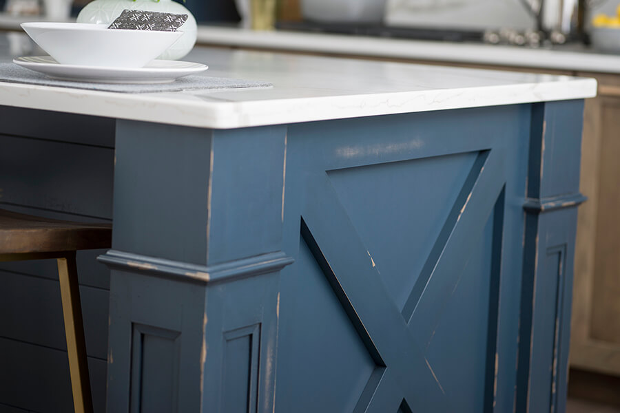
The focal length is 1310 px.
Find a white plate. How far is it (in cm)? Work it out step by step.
Position in the image: (112, 73)
Edges: (13, 61), (206, 69)
Span in pixels = √((206 − 13)² + (69 − 61)²) = 193 px
Real span ≈ 26.6 cm
Depth = focal length × real span ÷ span in pixels = 1310 × 26.6 ÷ 193 = 180.5 cm
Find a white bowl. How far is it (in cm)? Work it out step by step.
Position in the image: (99, 44)
Edges: (22, 27), (172, 44)
Span in pixels = √((172 − 22)² + (44 − 27)²) = 151 px
Real span ≈ 20.7 cm
Depth = focal length × real span ÷ span in pixels = 1310 × 20.7 ÷ 151 = 179.6 cm
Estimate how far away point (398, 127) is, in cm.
201.9
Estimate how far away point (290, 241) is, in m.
1.838
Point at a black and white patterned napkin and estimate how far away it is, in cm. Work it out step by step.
Position in the image: (148, 20)
Edges: (113, 21), (187, 19)
Span in pixels = √((187 − 113)² + (21 − 19)²) = 74 px
Real span ≈ 10.7 cm
Depth = focal length × real span ÷ span in pixels = 1310 × 10.7 ÷ 74 = 189.4 cm
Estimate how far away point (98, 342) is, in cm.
218.4
